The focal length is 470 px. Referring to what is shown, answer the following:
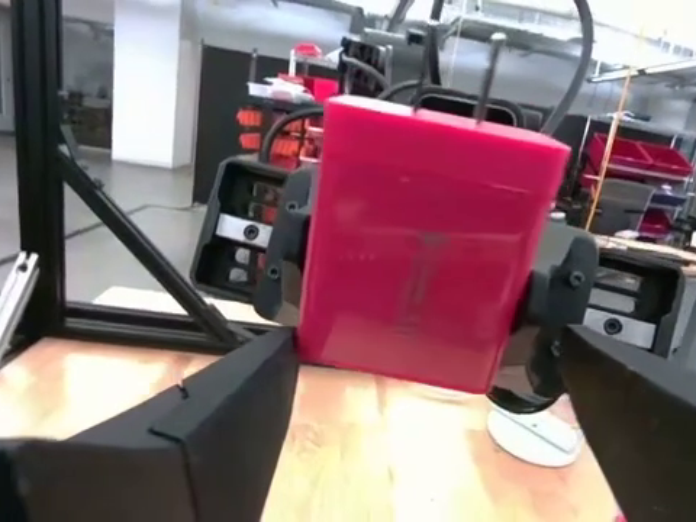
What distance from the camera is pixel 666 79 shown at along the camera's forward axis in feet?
13.99

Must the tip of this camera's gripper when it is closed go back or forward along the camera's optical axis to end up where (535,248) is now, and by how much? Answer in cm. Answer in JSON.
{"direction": "back", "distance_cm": 1.8}

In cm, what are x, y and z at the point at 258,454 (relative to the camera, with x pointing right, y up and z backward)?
(-1.5, -3.4, -8.3)

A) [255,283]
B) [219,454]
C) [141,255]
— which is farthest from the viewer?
[141,255]

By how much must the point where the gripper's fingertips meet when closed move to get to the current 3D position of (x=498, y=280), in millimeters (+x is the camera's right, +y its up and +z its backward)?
(11, 15, 17)

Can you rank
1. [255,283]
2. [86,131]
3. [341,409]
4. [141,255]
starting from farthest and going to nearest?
[86,131] → [141,255] → [341,409] → [255,283]

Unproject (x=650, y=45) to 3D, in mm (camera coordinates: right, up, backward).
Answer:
(2785, 1988, -4072)

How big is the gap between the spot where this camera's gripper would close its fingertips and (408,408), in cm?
46.4

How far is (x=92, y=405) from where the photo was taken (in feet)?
1.58

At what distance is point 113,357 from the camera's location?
0.57 meters

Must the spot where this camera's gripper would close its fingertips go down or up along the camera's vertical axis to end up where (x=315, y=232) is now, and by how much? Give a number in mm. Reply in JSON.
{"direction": "up", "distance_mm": 24}

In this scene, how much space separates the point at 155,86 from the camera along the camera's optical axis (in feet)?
14.54

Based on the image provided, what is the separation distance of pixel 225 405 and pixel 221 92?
3.80 meters

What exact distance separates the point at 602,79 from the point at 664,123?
2.591ft

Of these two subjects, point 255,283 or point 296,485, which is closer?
point 255,283

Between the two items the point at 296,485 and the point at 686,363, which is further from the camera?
the point at 686,363

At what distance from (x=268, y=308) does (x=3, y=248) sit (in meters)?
3.25

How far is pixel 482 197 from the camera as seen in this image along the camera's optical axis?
85 millimetres

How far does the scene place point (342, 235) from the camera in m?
0.09

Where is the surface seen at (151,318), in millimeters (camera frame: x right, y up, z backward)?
(-259, -76, -640)

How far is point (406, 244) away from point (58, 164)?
569mm

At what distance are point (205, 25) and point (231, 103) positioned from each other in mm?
1360

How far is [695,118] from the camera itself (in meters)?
4.36

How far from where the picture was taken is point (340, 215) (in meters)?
0.09

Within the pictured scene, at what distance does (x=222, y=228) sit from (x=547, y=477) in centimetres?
42.8

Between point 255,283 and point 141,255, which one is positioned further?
point 141,255

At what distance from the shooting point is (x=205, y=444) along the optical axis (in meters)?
0.07
